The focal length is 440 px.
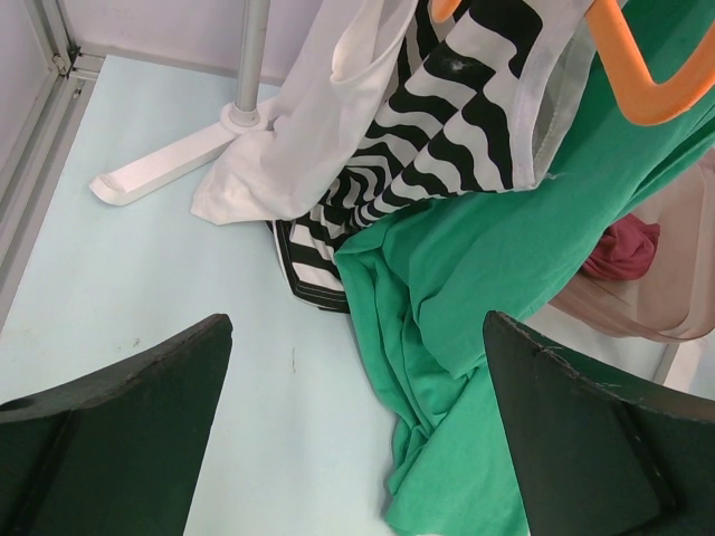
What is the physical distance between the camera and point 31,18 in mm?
483

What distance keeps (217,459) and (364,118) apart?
0.953 feet

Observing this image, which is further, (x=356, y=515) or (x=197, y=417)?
(x=356, y=515)

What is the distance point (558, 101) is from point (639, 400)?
0.680 feet

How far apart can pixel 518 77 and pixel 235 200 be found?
1.043 feet

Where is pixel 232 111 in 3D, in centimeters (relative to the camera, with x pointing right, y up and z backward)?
(-14.9, 18.6, -50.3)

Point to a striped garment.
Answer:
(446, 122)

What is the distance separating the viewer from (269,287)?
0.444 metres

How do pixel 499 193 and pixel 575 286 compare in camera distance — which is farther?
pixel 575 286

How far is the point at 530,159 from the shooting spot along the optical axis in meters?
0.233

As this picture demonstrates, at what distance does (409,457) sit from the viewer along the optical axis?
378 mm

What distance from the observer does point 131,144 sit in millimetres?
484

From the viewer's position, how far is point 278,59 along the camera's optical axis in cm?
60.2

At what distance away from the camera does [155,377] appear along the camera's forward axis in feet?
0.311

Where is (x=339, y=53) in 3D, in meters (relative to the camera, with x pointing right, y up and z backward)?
(-0.014, 0.136, -0.270)

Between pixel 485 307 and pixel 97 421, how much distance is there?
0.269 m

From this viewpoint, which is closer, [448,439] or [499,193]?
[499,193]

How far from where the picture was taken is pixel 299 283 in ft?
1.439
